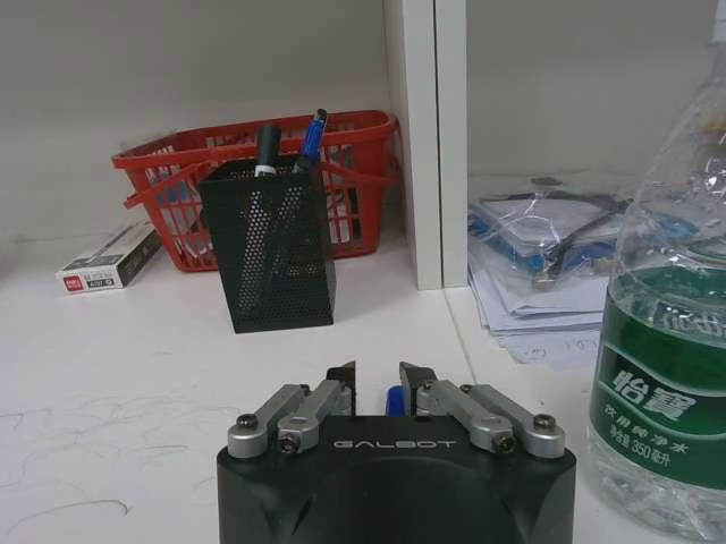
> Which has the larger depth value, the surface at [121, 396] or the surface at [630, 317]?
the surface at [121, 396]
> please estimate depth for the black pen holder @ [269, 245]
(in inches)
11.4 inches
> Depth comparison between the surface at [231, 204] and the surface at [45, 107]: which is farther?
the surface at [45, 107]
> Please report the distance between the lens and the surface at [285, 332]. (in inches)
12.4 inches
> What is the direct line distance between the black pen holder @ [269, 245] and the surface at [45, 107] in inches?
16.4 inches
> Straight-line distance, the surface at [121, 396] to the surface at [309, 316] in inches?
5.0 inches
> From the camera, how far is the surface at [309, 316] in inches?
12.3 inches
> Could you estimate how far the surface at [110, 385] is from the camera in inches?
11.0 inches
